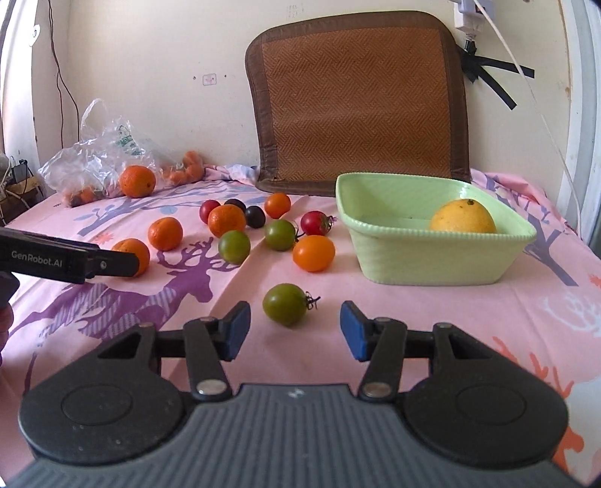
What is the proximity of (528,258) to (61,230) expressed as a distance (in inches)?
24.98

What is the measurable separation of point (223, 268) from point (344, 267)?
0.338 ft

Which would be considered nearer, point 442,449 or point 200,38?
point 442,449

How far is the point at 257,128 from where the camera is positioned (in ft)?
1.67

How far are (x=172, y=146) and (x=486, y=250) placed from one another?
638 mm

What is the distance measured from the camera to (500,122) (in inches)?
14.72

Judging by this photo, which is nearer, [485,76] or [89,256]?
[89,256]

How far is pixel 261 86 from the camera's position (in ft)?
1.53

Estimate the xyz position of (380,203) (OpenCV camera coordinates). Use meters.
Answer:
(0.103, -0.045, 0.319)

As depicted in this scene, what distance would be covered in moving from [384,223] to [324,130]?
240mm

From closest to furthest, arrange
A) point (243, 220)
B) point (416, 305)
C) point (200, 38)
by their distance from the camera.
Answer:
point (416, 305) → point (243, 220) → point (200, 38)

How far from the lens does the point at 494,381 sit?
0.05 meters

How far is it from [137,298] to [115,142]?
1.551 ft

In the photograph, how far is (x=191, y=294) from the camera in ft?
0.67

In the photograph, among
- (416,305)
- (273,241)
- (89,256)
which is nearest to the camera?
(89,256)

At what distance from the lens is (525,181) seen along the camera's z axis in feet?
1.20

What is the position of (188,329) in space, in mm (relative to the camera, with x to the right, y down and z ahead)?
(-35, 29, 86)

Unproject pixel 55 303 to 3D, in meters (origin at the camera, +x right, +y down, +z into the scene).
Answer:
(-0.221, 0.058, 0.186)

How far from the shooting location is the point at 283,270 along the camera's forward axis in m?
0.23

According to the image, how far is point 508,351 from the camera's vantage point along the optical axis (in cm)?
13.2

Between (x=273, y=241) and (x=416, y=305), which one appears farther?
(x=273, y=241)

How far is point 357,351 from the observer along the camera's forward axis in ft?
0.31

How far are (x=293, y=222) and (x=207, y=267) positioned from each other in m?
0.12
